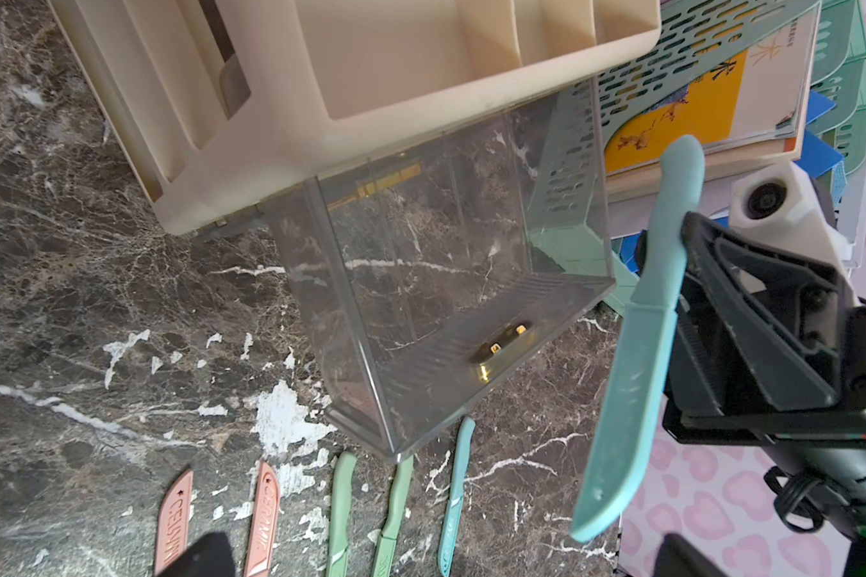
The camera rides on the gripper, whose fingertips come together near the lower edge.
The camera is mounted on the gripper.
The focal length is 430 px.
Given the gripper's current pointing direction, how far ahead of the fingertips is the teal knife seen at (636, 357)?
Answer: about 6.6cm
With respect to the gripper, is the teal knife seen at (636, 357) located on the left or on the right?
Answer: right
